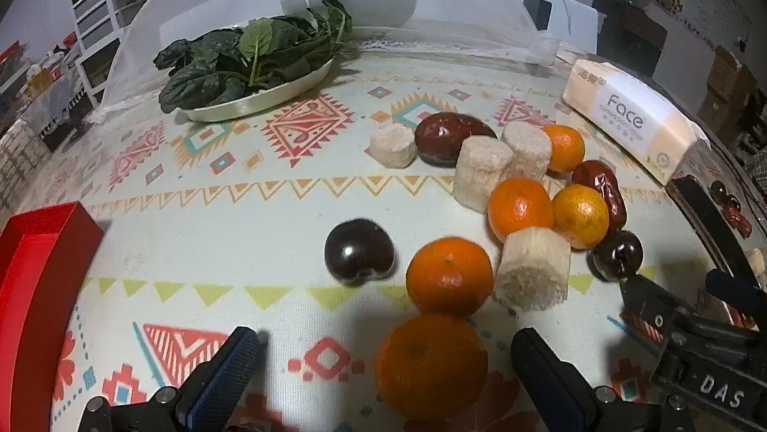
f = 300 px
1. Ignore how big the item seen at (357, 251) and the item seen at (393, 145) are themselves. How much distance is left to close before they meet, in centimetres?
6.1 centimetres
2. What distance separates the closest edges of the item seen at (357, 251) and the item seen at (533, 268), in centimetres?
4.1 centimetres
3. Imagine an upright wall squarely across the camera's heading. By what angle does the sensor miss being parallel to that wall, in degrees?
49°
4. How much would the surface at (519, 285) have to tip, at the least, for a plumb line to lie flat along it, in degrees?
1°
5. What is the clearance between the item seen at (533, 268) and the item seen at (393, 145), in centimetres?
7.8 centimetres
